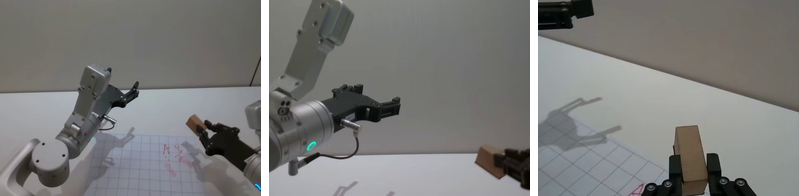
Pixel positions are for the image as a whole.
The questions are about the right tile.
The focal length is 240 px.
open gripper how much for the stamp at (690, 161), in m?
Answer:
0.017 m
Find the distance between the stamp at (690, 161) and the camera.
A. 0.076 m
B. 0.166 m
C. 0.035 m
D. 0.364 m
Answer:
B.
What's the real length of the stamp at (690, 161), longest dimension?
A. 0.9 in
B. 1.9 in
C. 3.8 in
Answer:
B.
